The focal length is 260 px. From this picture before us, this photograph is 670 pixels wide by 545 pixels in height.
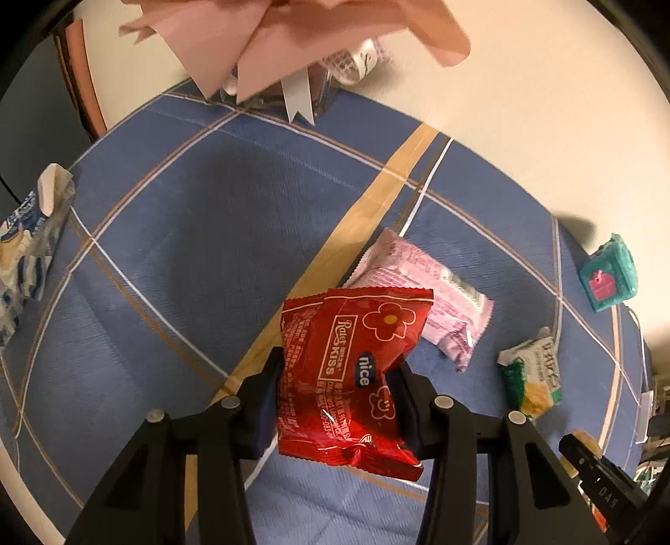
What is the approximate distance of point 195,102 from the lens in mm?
251

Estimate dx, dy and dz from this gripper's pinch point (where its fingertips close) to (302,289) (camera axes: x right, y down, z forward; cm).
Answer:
(-2.1, -3.4, 4.1)

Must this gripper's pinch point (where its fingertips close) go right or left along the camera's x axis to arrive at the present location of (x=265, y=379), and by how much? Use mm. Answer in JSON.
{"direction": "left", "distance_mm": 24}

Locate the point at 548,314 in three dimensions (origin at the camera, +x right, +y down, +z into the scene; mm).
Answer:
(222, 27, 196)

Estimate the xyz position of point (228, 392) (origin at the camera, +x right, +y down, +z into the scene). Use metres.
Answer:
(-0.064, 0.064, 0.139)

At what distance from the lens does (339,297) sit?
111 millimetres

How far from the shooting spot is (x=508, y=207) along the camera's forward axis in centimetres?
24.5

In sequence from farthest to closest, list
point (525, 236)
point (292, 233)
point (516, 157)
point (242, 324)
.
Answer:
point (516, 157), point (525, 236), point (292, 233), point (242, 324)

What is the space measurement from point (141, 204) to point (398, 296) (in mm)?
231

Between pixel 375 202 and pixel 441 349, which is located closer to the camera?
pixel 441 349

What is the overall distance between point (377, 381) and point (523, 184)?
0.37 metres

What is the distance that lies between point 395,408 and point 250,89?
219 millimetres

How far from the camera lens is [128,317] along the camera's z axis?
14.3cm

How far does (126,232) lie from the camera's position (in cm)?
16.7

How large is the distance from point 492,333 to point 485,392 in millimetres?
48

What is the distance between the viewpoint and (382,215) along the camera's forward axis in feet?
0.67

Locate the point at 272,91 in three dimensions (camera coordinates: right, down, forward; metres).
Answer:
(-0.069, -0.223, 0.223)

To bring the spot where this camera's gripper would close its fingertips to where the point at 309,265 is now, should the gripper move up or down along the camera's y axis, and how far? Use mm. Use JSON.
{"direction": "up", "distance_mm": 50}

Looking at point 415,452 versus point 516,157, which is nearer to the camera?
point 415,452

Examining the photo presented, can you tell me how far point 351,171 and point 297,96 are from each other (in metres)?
0.10

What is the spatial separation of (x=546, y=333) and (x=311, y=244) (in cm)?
21.5

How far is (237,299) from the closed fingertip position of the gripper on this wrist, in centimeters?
7.6

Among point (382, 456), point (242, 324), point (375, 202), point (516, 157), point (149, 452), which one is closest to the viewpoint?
point (149, 452)

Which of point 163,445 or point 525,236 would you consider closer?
point 163,445

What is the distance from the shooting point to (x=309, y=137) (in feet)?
0.77

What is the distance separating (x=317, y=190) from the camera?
0.21 metres

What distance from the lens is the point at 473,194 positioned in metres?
0.24
